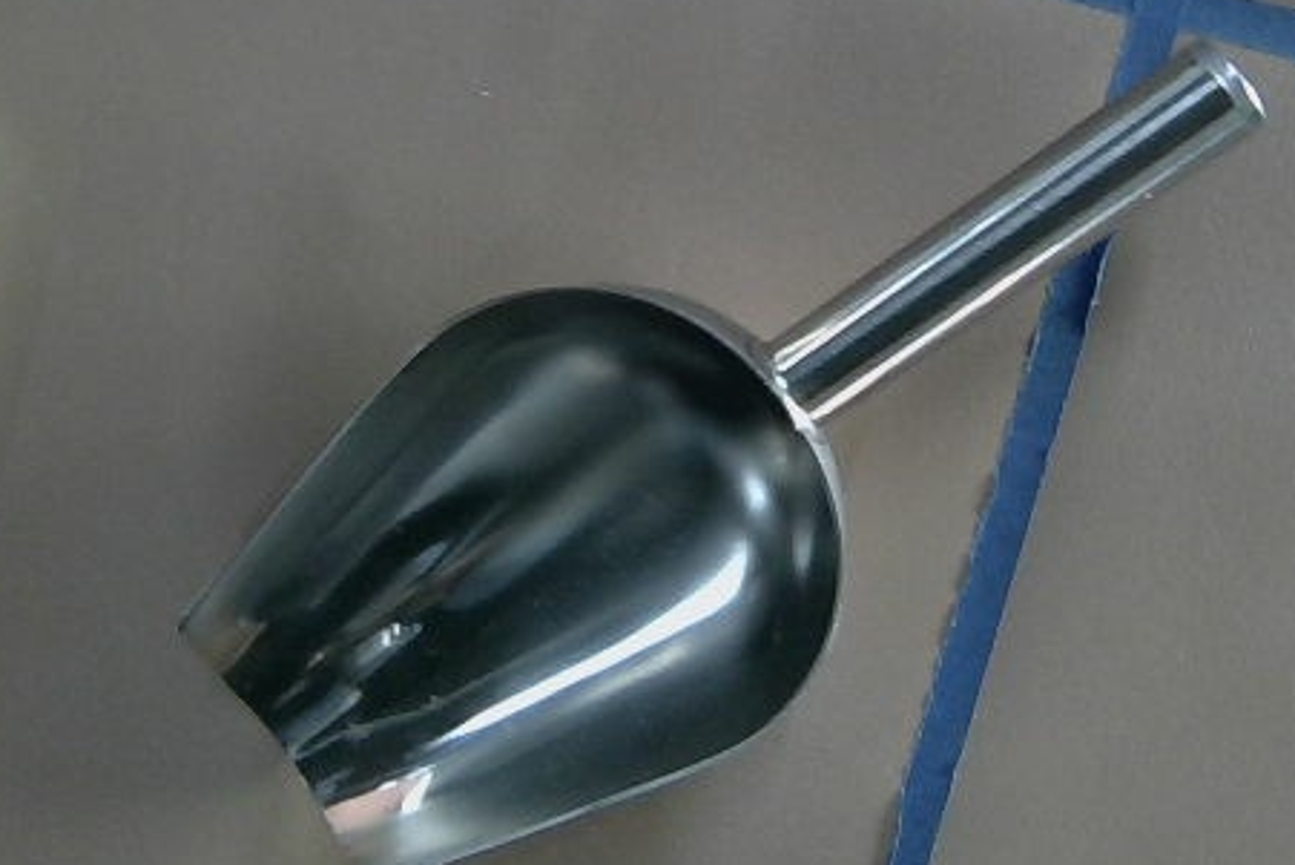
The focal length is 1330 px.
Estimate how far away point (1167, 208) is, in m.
0.279
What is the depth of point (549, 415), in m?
0.262
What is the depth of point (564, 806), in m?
0.268
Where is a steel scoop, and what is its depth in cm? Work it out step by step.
Location: (552, 602)
Edge pixels: (292, 760), (1228, 63)
Span in the image = √((1228 - 292)² + (760 - 63)²) = 1167 px
Real span ≈ 23.6 cm
Distance = focal length × real span / span in the image = 1330 × 23.6 / 1167 = 26.9 cm
